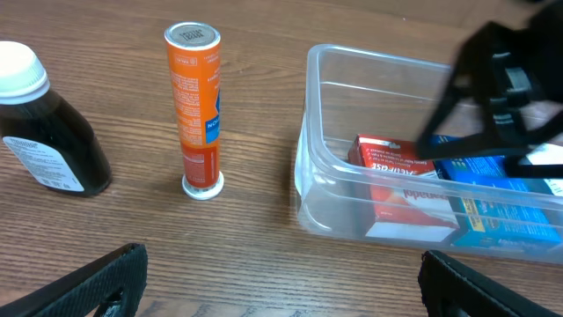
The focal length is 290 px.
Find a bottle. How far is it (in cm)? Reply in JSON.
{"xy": [46, 131], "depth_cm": 16.9}
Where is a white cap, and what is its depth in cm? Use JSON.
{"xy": [24, 80], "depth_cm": 14.9}
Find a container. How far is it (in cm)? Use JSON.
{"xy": [372, 95], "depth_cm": 25.9}
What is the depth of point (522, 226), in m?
0.209
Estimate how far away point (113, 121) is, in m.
0.274
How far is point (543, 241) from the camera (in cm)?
21.7
